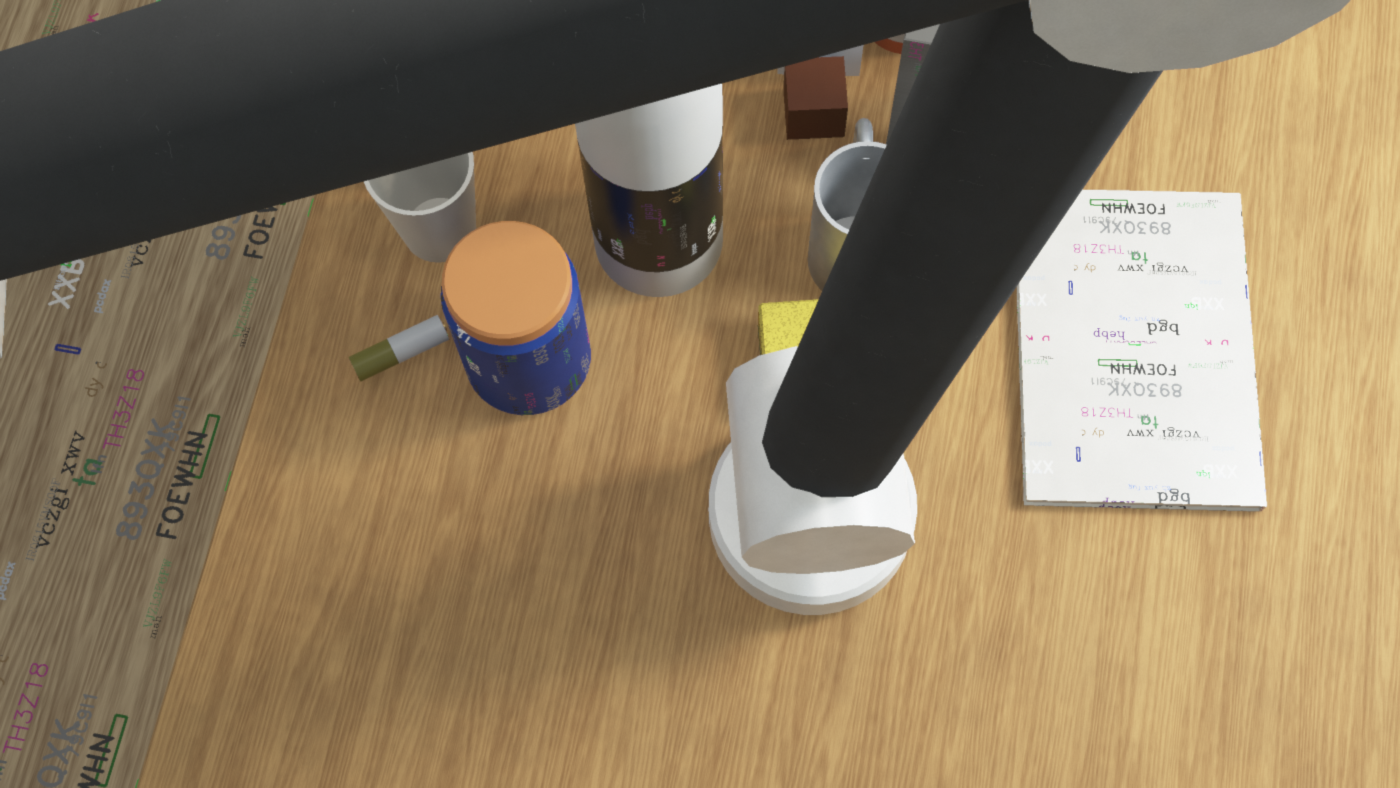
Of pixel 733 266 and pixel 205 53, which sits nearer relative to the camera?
pixel 205 53

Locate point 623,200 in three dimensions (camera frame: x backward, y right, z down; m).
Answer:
(-1.077, -0.046, -0.117)

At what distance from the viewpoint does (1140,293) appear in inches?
46.70

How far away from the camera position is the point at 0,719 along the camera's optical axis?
5.726 feet

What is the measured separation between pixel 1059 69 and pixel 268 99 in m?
0.253

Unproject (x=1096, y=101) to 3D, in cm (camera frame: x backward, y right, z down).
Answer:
(-59.2, 13.1, -9.7)

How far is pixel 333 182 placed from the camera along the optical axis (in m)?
0.593

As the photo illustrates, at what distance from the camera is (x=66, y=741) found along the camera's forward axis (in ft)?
5.697

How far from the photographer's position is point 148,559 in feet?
5.907

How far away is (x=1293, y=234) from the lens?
3.981 ft

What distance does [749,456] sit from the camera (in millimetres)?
1017

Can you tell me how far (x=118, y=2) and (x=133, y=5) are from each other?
0.018 metres

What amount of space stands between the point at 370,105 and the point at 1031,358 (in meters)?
0.694

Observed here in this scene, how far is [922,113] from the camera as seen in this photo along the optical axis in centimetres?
65.8

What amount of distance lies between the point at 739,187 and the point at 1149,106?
29.4 cm

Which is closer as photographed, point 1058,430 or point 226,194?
point 226,194
